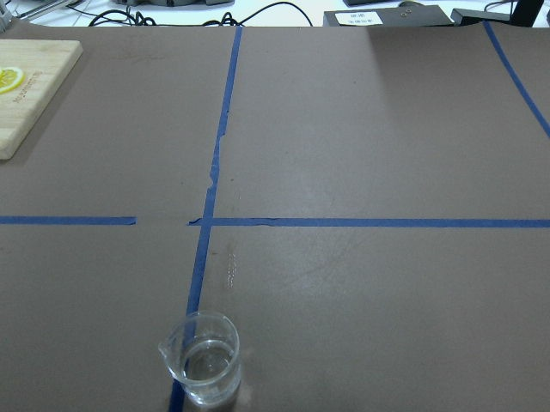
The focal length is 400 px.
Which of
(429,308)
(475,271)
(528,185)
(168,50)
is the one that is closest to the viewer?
(429,308)

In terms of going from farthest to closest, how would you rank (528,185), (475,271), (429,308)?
(528,185) → (475,271) → (429,308)

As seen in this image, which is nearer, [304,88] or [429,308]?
[429,308]

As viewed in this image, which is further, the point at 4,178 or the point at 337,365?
the point at 4,178

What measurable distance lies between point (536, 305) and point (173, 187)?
0.36 metres

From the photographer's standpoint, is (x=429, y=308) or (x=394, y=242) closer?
(x=429, y=308)

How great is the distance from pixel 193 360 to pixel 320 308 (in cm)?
11.1

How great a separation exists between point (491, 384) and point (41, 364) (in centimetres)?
34.7

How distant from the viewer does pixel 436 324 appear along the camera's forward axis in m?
0.33

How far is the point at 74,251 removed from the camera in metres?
0.38

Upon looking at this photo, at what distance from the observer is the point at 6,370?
0.31m

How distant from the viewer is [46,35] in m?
0.63

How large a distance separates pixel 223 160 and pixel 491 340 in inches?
12.42

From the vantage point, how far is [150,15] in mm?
886

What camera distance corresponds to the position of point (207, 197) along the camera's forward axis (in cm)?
41.8

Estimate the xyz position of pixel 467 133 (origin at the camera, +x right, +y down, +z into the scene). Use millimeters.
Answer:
(233, -87, 483)

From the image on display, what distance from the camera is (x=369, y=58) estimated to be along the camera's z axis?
1.930ft

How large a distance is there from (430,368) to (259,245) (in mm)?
177

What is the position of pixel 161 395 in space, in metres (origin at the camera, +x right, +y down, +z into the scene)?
(-0.085, 0.142, 0.296)

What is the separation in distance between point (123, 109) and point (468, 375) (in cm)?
47.8

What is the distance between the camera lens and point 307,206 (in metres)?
0.41

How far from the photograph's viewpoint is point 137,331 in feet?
1.07

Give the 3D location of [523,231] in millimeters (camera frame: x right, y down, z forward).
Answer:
(243, 26, 390)
